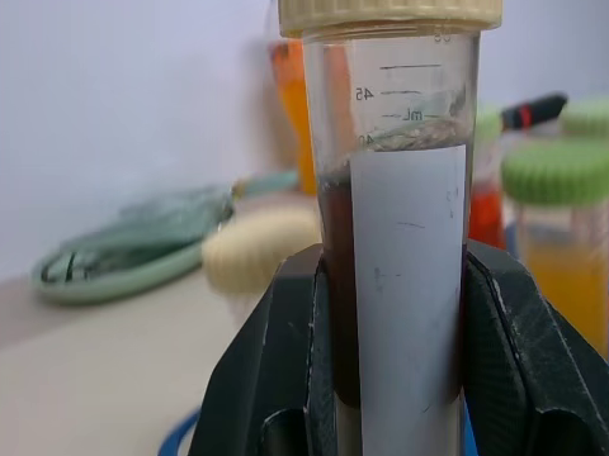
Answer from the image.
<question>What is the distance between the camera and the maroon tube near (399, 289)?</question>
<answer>7.5 cm, roughly.</answer>
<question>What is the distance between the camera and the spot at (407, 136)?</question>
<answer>7.1 cm, roughly.</answer>
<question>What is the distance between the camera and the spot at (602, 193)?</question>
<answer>14.3 cm, roughly.</answer>
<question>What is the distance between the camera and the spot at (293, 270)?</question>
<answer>8.3 cm, roughly.</answer>
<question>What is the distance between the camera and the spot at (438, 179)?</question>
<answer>7.2 cm, roughly.</answer>
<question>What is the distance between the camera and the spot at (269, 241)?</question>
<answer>14.0 cm, roughly.</answer>
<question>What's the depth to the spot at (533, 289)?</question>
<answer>7.1 cm or so.</answer>
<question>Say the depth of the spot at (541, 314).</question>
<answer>Maybe 6.6 cm.</answer>
